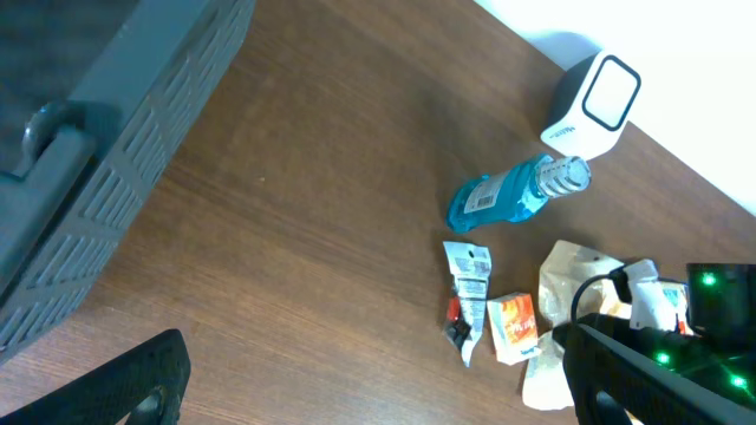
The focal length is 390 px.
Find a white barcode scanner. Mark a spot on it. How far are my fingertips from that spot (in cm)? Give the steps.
Where the fingertips would meet: pixel (375, 348), depth ≈ 9.5 cm
White barcode scanner: pixel (599, 84), depth ≈ 49.7 cm
Forward = object depth − fingertip depth = 49.7 − 9.5 = 40.2 cm
Right of the fingertips ≈ 28.9 cm
Down from the fingertips ≈ -20.2 cm
Total distance = √(forward² + right² + down²) = √(40.2² + 28.9² + (-20.2)²) = 53.5 cm
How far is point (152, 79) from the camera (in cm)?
16.7
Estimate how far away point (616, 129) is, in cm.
51.3
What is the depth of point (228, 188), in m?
0.38
